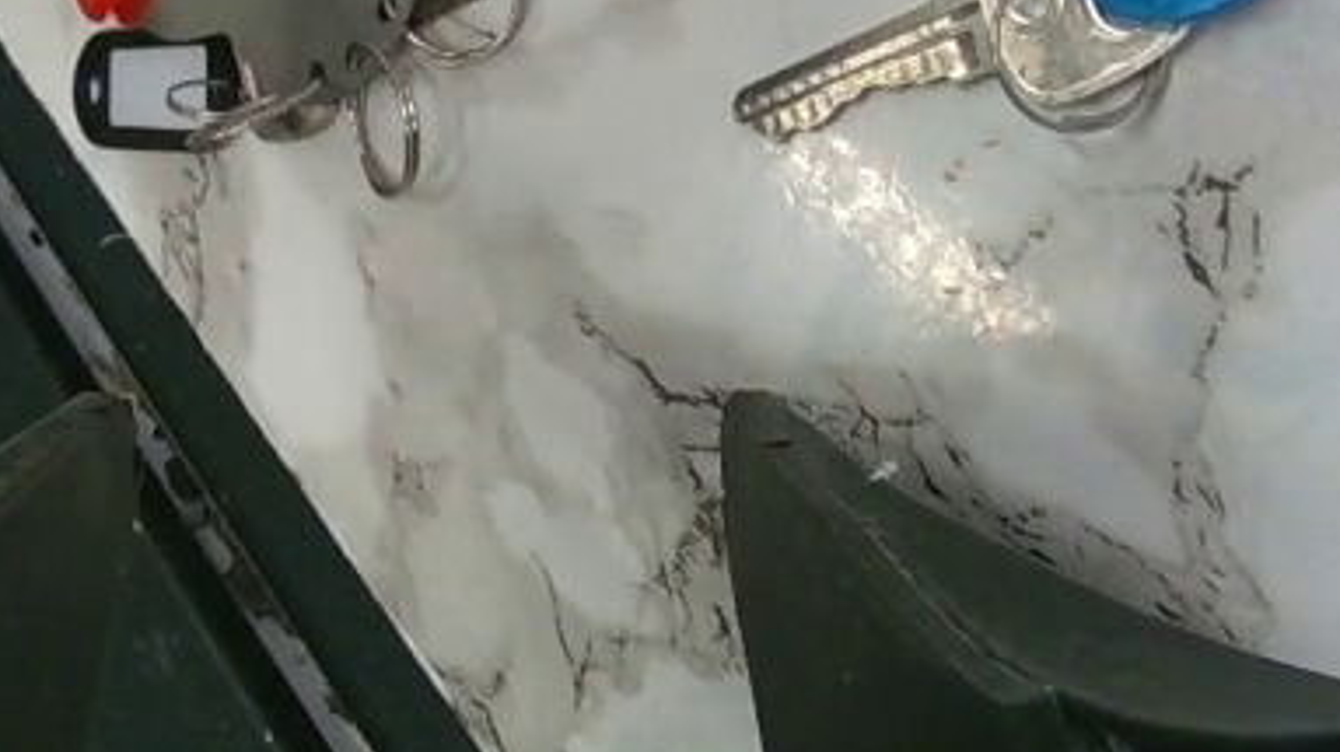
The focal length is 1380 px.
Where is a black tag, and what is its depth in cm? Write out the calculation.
Pixel: (145, 89)
Opposite edges: (159, 36), (159, 148)
Size in pixels = 148 − 36 = 112 px
Physical size ≈ 2.0 cm
Distance = focal length × physical size ÷ size in pixels = 1380 × 2.0 ÷ 112 = 24.6 cm
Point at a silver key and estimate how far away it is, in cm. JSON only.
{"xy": [1065, 54], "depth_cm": 14.7}
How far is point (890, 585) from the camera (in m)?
0.091
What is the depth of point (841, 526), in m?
0.102
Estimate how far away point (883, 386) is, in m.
0.162
